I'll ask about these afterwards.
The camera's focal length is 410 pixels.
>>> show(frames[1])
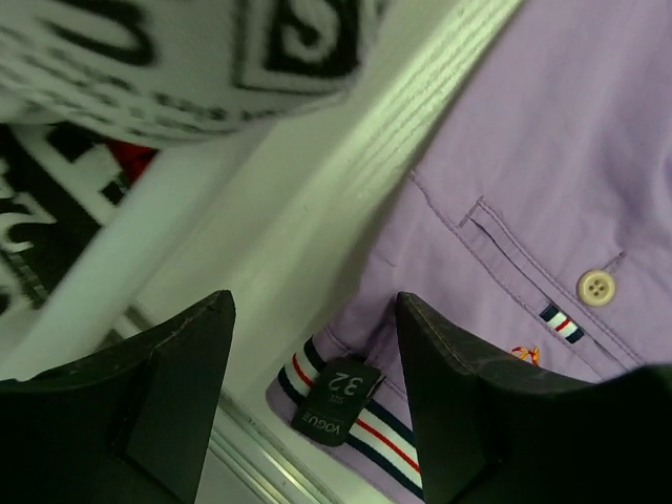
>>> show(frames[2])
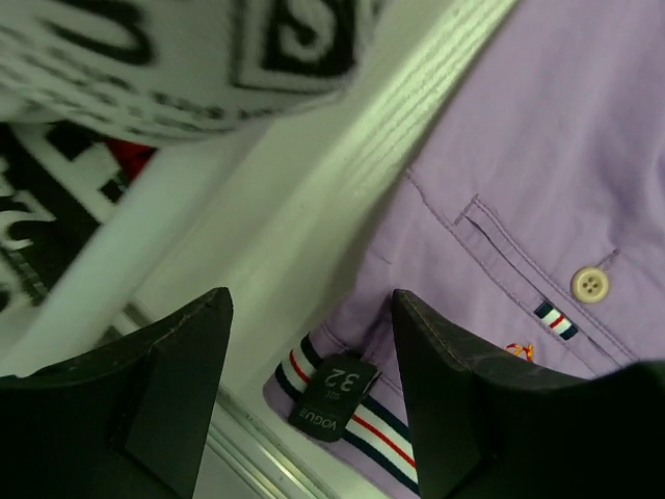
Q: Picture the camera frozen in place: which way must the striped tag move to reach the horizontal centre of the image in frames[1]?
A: left
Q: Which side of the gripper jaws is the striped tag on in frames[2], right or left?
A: right
